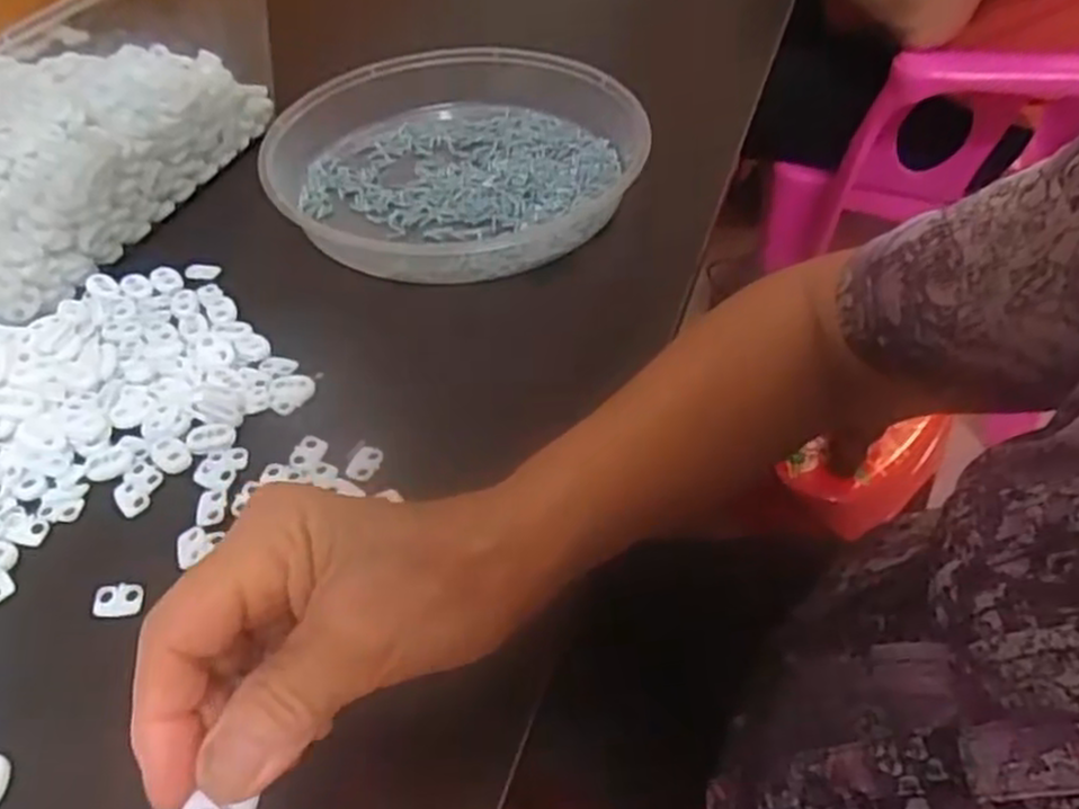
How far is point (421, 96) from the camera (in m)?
0.520
